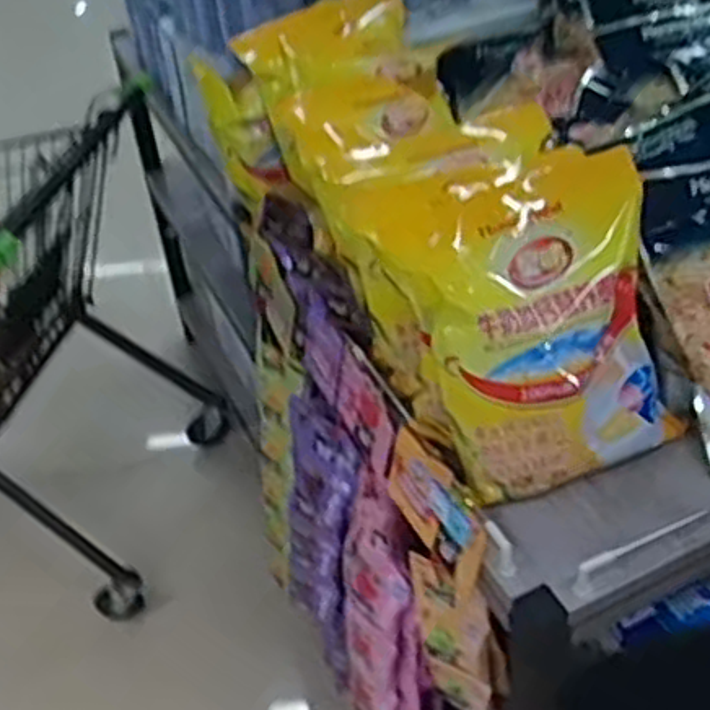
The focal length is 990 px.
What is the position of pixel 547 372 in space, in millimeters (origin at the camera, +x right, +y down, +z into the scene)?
(199, 17, 1016)

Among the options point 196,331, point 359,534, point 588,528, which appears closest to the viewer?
point 588,528

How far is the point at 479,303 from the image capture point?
39.12 inches

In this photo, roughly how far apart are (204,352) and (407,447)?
1438 millimetres

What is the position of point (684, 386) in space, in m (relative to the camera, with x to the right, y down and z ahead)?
(0.379, 0.036, 1.133)

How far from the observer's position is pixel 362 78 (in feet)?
4.35

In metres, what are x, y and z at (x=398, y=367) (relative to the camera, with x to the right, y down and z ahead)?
(0.052, 0.014, 1.188)

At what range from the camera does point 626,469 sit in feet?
3.48

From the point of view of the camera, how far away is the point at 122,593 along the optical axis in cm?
201.7

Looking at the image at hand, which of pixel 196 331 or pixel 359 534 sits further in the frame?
pixel 196 331

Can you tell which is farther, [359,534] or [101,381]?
[101,381]

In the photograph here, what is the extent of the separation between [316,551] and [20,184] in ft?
3.27

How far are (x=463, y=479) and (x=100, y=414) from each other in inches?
55.59

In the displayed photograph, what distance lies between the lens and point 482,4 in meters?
1.59

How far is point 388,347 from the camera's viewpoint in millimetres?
1193

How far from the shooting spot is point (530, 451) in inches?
41.21

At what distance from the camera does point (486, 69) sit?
137.0 centimetres

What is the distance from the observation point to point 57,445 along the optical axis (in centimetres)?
231.2

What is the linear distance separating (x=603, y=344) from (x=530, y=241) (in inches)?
5.46

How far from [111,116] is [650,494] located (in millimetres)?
1243

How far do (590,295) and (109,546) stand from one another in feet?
5.67

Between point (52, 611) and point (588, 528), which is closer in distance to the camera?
point (588, 528)

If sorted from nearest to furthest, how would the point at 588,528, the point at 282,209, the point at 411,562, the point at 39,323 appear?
1. the point at 588,528
2. the point at 411,562
3. the point at 282,209
4. the point at 39,323
